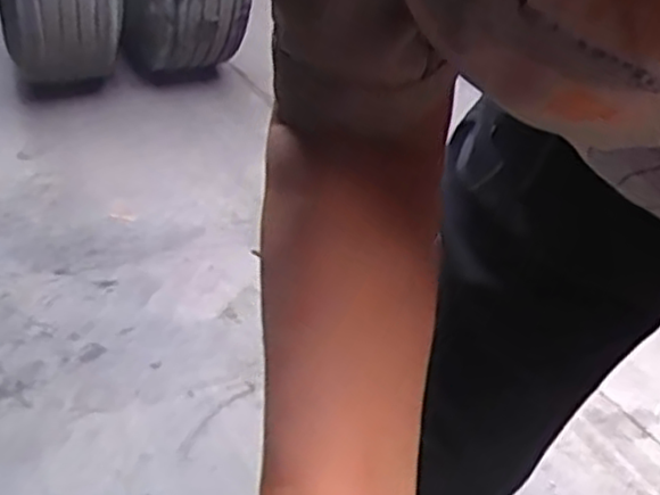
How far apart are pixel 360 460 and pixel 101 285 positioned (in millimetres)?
1404

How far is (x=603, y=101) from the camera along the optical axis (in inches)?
10.43

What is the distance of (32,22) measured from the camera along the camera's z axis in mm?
1776

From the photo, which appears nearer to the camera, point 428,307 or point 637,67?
point 637,67

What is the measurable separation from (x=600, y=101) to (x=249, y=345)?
1.297 meters

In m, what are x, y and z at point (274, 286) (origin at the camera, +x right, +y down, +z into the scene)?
(-0.024, 0.017, 0.344)

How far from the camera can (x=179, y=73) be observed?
2.281m

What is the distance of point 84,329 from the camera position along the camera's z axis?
1.495 meters

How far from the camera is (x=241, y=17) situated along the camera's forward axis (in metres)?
2.059

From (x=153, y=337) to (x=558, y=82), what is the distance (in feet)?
4.323

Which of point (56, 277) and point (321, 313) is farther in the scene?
point (56, 277)

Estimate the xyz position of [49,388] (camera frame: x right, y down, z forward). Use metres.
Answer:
(-0.496, 0.250, 1.377)

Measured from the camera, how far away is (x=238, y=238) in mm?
1799

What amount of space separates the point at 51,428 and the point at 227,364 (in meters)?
0.327

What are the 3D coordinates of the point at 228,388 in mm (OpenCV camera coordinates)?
(-184, 254, 1413)

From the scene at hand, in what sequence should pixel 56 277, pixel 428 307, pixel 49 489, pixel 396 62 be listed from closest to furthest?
1. pixel 396 62
2. pixel 428 307
3. pixel 49 489
4. pixel 56 277

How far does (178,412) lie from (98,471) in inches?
6.65

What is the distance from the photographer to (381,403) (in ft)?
1.061

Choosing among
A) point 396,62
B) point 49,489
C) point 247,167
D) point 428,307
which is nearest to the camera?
point 396,62

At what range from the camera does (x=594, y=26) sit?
0.239m

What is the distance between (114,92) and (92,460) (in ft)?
4.168

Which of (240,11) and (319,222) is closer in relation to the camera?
(319,222)

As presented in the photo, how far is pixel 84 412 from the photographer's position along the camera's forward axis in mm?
1341
